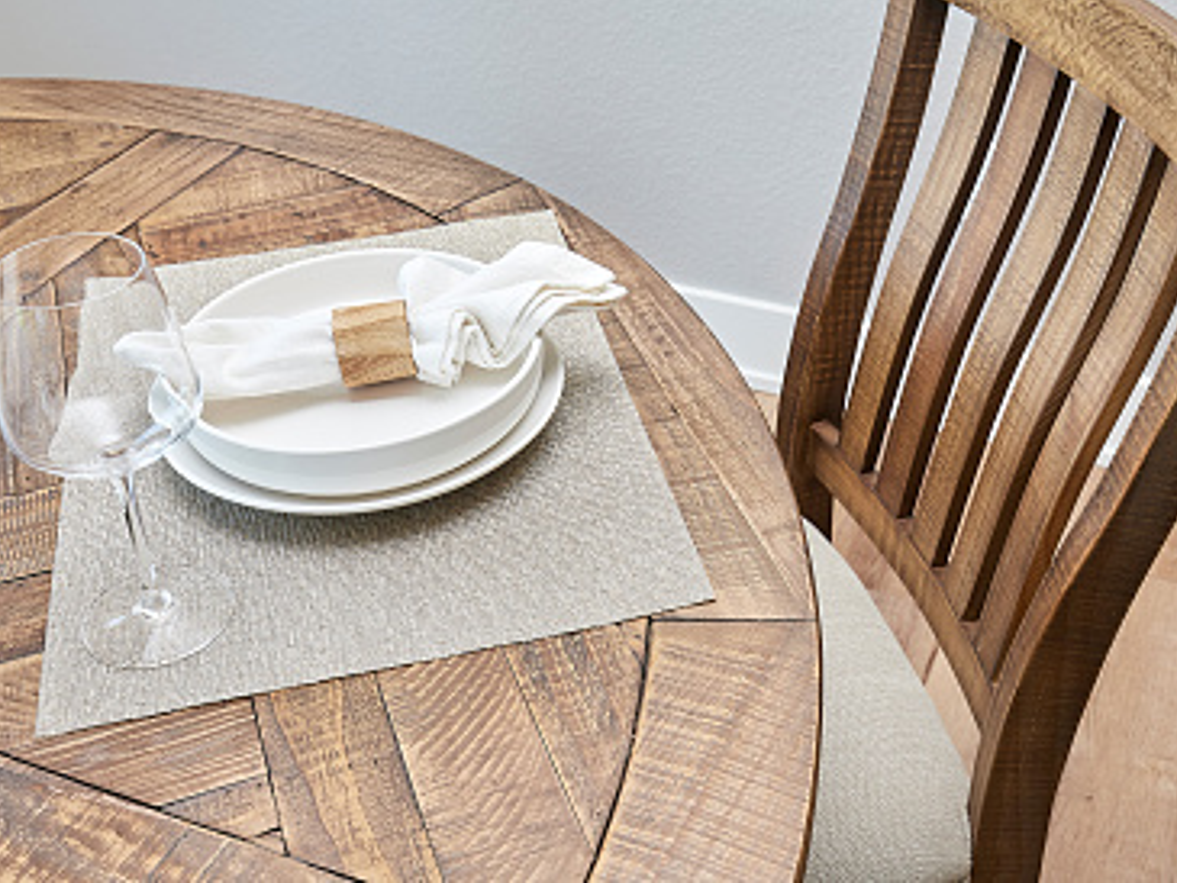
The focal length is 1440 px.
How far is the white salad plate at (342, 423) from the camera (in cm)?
88.4
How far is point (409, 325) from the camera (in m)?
0.913
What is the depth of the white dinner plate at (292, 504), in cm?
86.0
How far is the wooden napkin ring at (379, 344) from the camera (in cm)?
91.4
